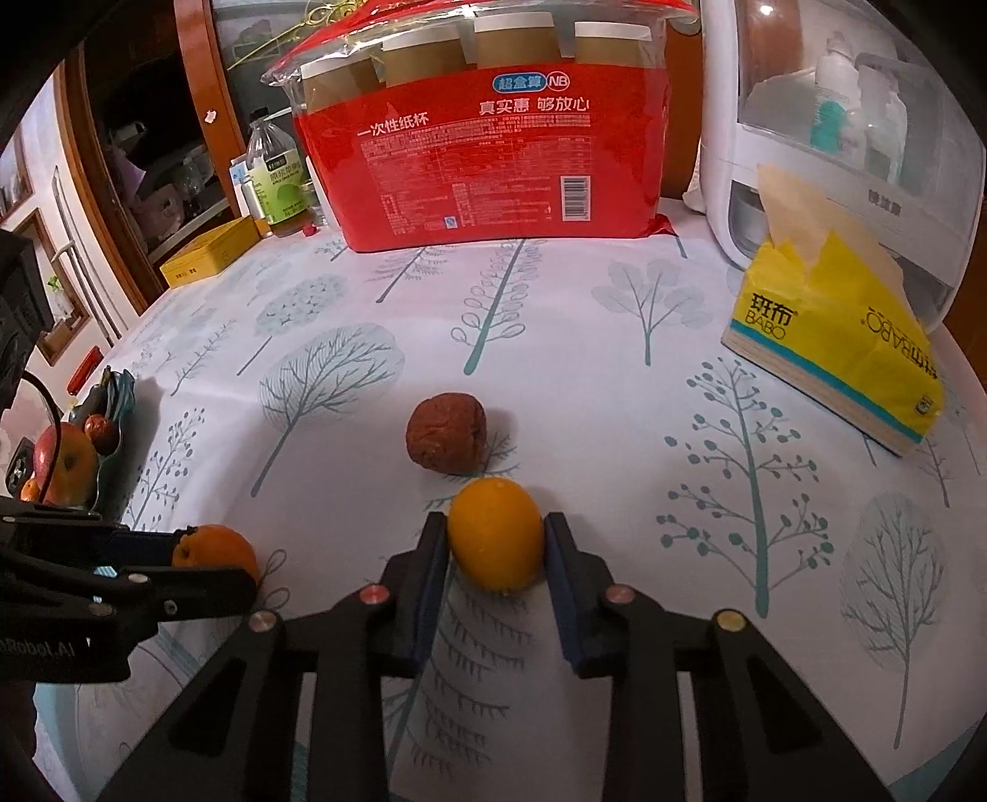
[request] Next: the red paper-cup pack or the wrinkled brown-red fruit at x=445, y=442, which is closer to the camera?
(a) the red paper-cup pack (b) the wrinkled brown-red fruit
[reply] (b)
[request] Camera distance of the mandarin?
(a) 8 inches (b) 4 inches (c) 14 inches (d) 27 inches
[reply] (b)
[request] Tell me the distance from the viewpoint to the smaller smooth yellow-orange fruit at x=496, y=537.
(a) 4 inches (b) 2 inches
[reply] (a)
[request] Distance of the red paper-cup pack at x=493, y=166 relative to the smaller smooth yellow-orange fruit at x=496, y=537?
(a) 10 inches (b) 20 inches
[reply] (a)
